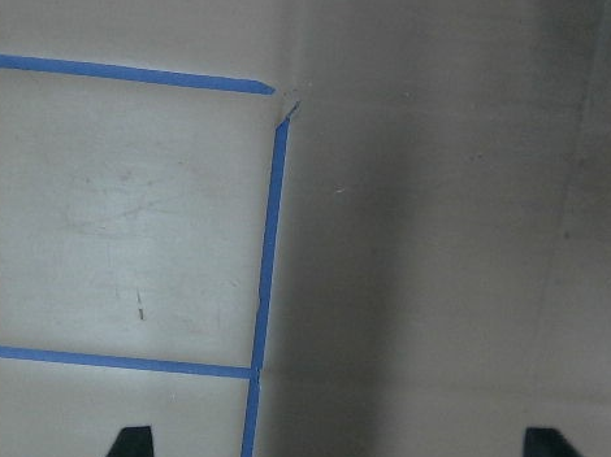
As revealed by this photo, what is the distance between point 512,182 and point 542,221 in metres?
0.042

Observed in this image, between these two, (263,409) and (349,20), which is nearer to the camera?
(349,20)

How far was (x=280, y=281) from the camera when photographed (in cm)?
50.0

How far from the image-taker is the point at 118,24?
0.460 metres

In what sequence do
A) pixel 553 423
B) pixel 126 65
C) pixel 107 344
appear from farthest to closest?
pixel 553 423 → pixel 107 344 → pixel 126 65

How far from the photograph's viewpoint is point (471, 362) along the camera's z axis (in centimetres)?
52.3

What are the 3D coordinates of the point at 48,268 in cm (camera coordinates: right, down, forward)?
(-21.1, 3.3, 48.5)

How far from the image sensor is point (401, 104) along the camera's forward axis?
1.589 feet

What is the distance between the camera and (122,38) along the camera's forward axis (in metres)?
0.462

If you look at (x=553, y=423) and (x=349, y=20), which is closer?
(x=349, y=20)

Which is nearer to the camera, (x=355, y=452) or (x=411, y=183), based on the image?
(x=411, y=183)

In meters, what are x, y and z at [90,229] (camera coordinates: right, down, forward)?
(-0.175, 0.001, 0.483)

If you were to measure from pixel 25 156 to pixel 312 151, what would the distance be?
0.229 meters

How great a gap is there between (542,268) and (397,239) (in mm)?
126

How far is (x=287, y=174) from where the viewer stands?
0.487 metres

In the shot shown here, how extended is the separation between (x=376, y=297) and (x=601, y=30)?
0.275m

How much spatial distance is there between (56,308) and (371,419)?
0.286 meters

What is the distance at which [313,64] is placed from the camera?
47.5 cm

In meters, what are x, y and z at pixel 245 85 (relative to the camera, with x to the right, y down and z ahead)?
(-0.048, -0.113, 0.474)

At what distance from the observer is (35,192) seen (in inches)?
18.71

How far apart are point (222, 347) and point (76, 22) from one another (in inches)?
11.18

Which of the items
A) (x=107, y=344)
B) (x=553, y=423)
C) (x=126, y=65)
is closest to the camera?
(x=126, y=65)

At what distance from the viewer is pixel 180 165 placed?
0.480 meters
